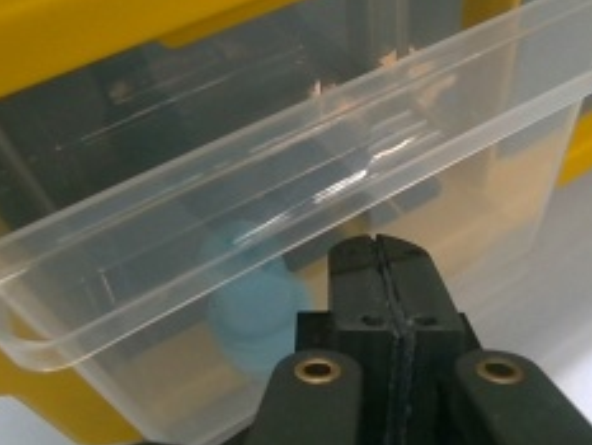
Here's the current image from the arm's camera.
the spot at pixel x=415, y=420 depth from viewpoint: 3 inches.
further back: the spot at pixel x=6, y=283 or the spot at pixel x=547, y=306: The spot at pixel x=547, y=306.
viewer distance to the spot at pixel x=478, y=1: 5 inches.
